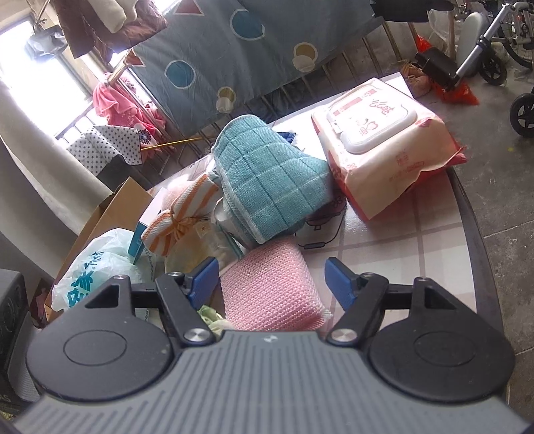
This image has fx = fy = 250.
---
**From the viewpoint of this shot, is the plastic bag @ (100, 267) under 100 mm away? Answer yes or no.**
No.

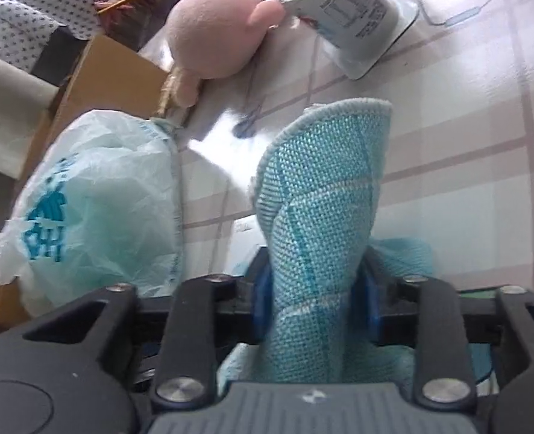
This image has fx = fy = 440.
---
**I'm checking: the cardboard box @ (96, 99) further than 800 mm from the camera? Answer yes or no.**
No.

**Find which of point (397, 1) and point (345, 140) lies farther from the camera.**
Point (397, 1).

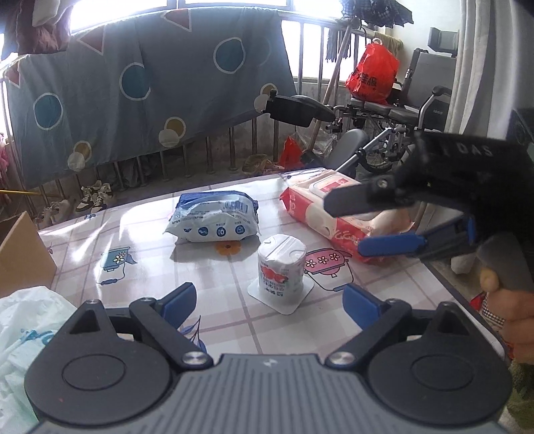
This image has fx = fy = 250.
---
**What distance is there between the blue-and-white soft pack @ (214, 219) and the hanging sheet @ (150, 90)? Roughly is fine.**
1119 mm.

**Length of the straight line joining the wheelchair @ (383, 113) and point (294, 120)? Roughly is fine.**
404 mm.

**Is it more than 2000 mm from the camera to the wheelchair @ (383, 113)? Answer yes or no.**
No.

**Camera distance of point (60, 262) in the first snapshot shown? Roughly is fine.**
795 mm.

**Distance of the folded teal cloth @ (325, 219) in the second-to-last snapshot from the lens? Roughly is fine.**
109 mm.

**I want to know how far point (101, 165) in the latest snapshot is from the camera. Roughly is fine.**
1172 mm.

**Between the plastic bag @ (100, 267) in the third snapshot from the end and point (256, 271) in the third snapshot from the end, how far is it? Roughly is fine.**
212 mm.

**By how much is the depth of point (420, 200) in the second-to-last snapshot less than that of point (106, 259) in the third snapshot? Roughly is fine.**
117 mm.

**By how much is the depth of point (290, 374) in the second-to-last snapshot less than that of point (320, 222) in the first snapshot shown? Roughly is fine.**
144 mm.

